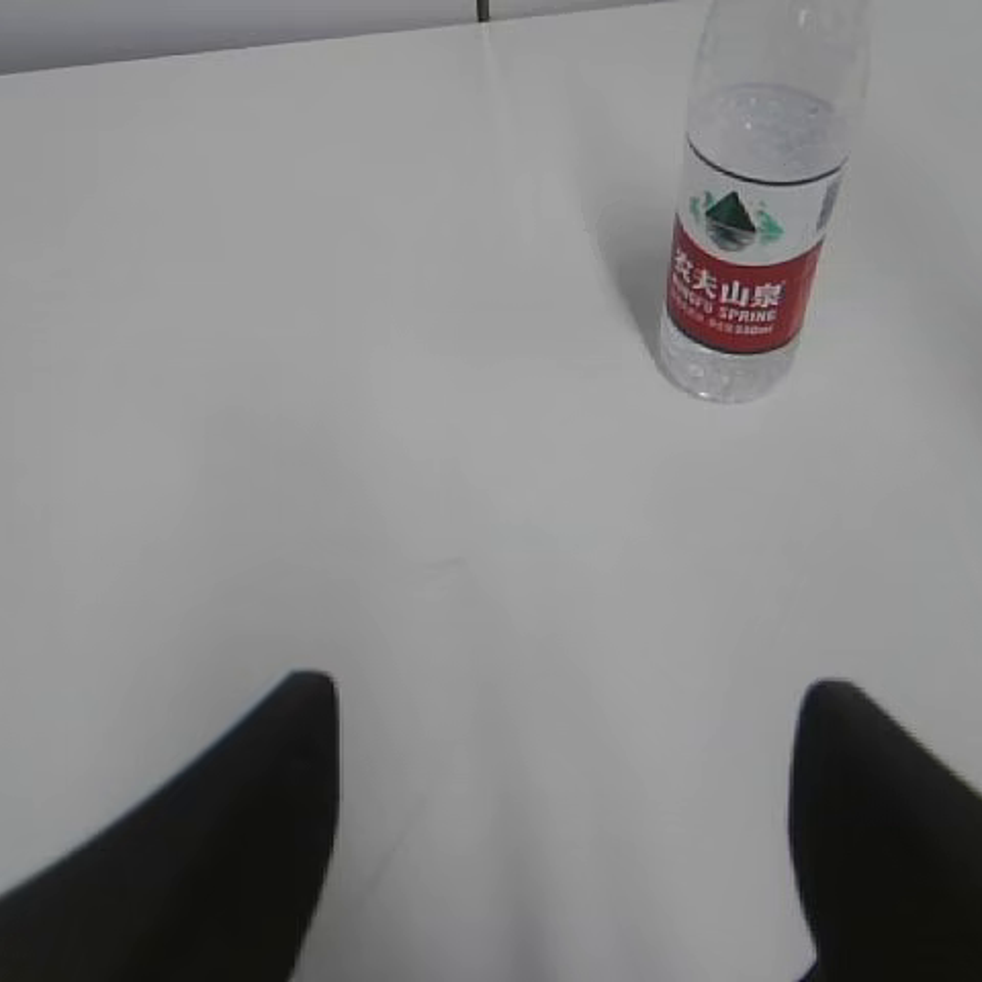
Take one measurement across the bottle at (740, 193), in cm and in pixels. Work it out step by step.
Physical size ≈ 5.6 cm
Endpoints: (681, 185), (833, 207)
Apparent size = √((833 − 681)² + (207 − 185)²) = 154 px
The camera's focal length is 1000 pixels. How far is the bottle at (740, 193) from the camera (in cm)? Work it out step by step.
Distance from the camera = focal length × physical size / apparent size = 1000 × 5.6 / 154 = 36.4 cm
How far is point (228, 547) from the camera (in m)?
0.40
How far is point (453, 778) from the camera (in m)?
0.34
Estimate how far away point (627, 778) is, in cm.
34.3
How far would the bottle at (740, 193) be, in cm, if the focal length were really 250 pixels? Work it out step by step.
Distance from the camera = focal length × physical size / apparent size = 250 × 5.6 / 154 = 9.1 cm
